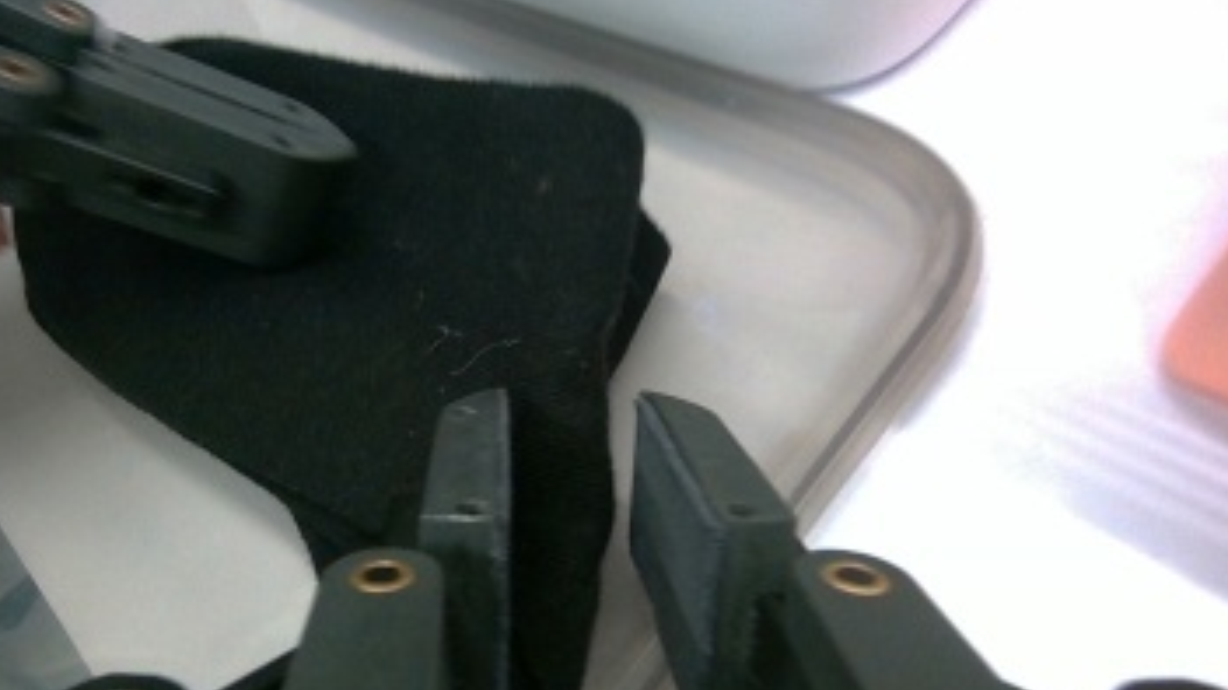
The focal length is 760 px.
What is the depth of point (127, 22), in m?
0.255
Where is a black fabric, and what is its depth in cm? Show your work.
Position in the image: (474, 288)
Edge pixels: (274, 490), (607, 98)
Size in pixels = sqrt((607 - 274)^2 + (490 - 98)^2) = 514 px
Actual size ≈ 7.4 cm
Distance from the camera = focal length * actual size / size in pixels = 760 * 7.4 / 514 = 10.9 cm
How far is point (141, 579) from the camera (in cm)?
14.2
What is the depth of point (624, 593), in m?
0.119
